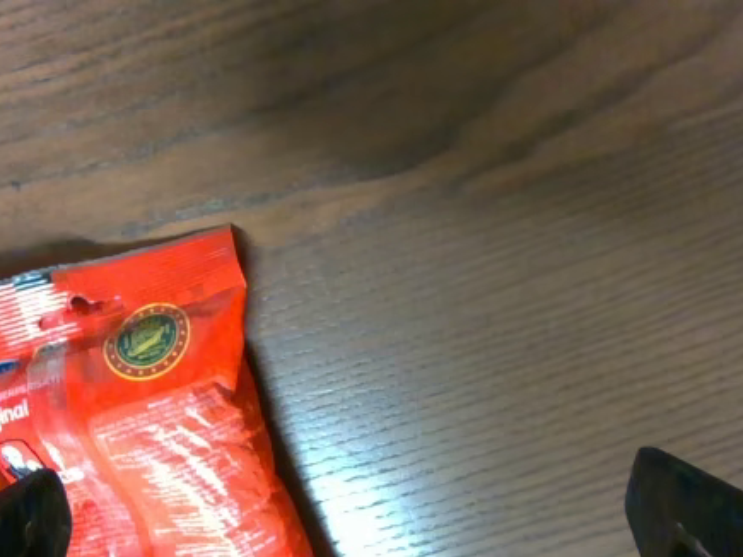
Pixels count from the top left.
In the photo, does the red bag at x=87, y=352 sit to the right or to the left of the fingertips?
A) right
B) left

B

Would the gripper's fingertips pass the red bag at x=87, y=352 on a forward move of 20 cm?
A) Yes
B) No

A

